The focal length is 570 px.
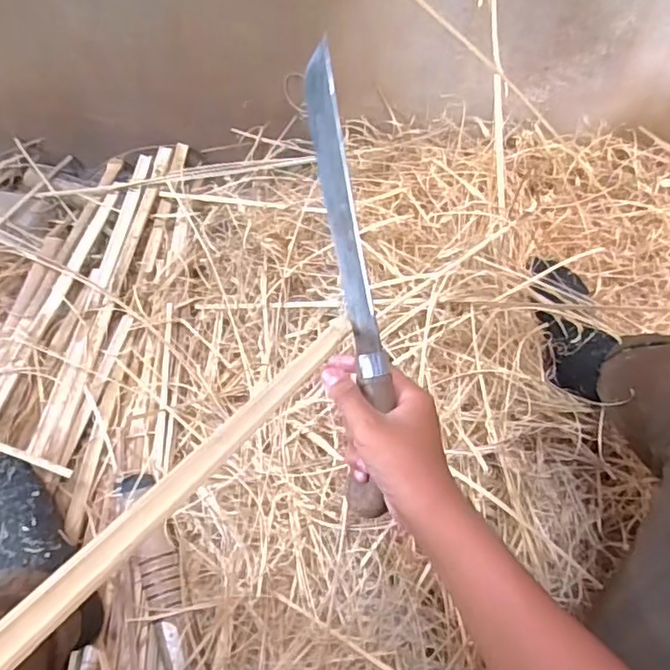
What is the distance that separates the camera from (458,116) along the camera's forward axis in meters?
0.888

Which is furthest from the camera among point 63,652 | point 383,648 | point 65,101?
point 65,101

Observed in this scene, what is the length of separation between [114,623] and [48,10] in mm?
879

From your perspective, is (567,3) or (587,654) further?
(567,3)

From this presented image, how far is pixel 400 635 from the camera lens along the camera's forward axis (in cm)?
63.6

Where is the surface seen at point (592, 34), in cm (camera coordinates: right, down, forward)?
(36.3, -42.3, 80.4)

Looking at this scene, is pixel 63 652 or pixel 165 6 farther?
pixel 165 6

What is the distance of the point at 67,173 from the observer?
107.9cm

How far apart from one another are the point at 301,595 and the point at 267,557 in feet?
0.199

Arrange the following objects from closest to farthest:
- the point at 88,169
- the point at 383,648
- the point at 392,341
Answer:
the point at 383,648
the point at 392,341
the point at 88,169

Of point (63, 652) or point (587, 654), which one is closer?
point (587, 654)

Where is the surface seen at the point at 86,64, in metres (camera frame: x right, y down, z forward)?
(-0.411, -0.448, 0.946)

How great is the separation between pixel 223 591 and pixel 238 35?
799 mm

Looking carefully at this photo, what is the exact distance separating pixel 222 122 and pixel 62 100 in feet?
0.946

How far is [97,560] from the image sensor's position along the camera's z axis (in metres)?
0.239

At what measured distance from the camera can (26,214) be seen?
1.029 m

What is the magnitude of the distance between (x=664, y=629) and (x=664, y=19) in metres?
0.776

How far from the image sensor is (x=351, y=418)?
1.433ft

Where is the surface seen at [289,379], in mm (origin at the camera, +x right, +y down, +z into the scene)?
(-30, 30, 382)

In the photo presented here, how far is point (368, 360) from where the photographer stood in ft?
1.507

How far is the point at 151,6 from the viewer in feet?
2.842

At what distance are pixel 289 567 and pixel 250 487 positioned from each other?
4.33 inches

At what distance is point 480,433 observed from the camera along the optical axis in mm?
661
